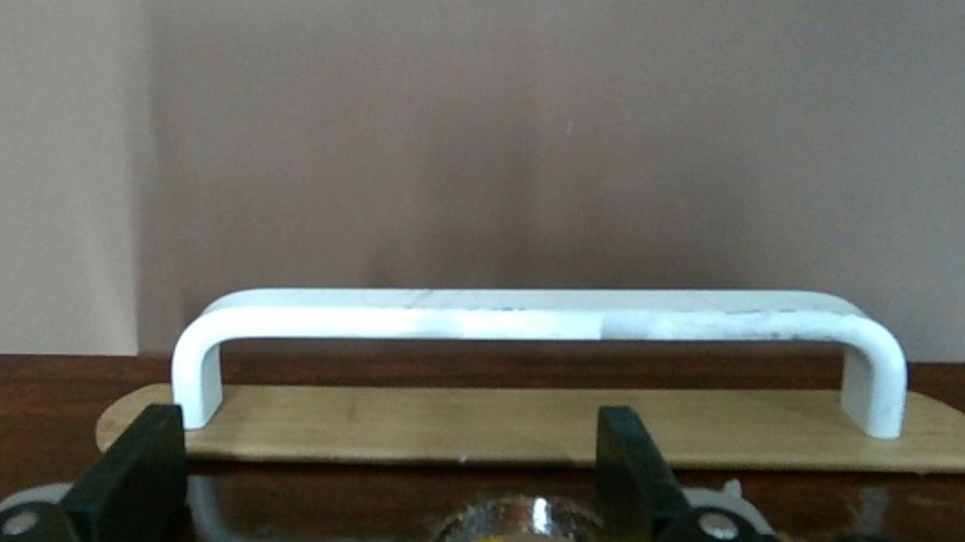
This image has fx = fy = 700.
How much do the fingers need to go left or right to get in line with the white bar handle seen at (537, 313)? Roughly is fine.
Around 4 centimetres right.

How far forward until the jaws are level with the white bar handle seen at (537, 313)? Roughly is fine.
The white bar handle seen at (537, 313) is 1 centimetre ahead.

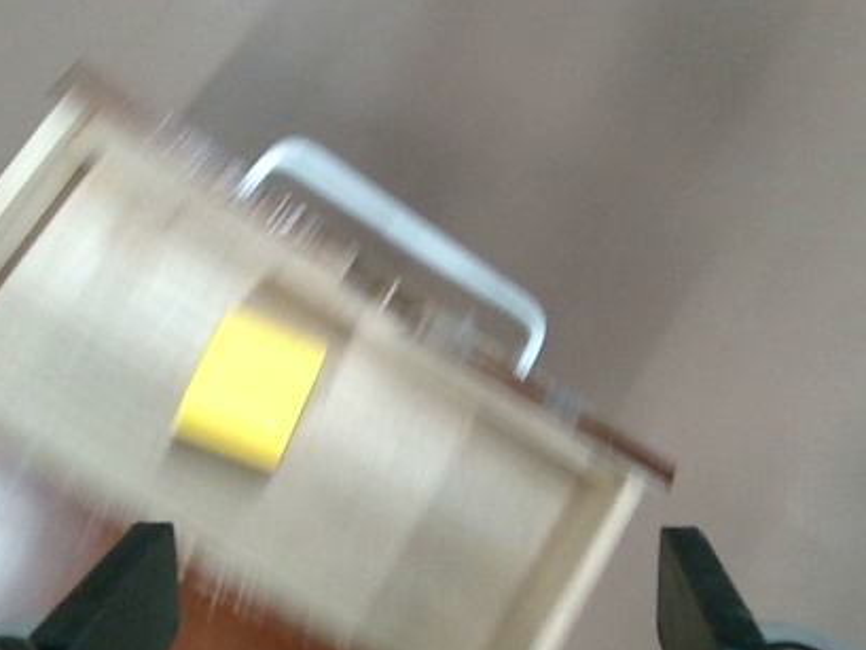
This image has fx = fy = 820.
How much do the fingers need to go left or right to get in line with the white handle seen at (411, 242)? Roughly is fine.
Around 3 centimetres left.

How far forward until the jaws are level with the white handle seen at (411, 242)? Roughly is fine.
The white handle seen at (411, 242) is 39 centimetres ahead.

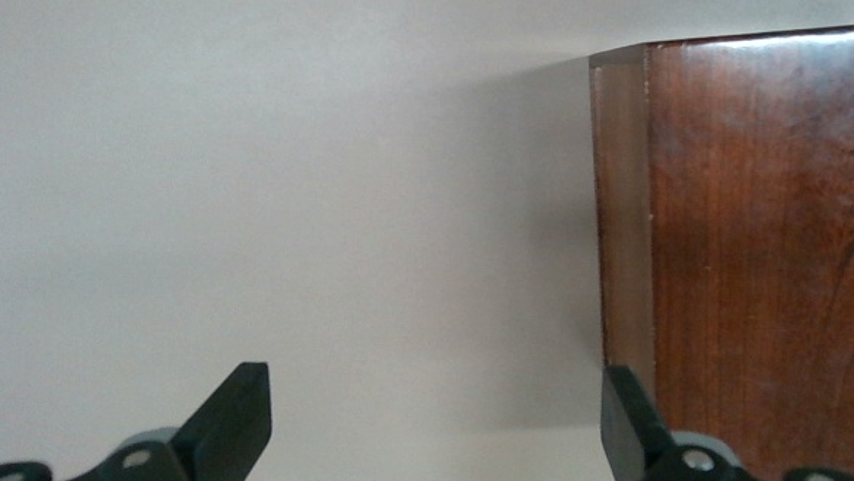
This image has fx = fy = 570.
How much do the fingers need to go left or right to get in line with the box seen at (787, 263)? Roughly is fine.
Around 22 centimetres right.

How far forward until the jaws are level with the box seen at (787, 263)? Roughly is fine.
The box seen at (787, 263) is 21 centimetres ahead.

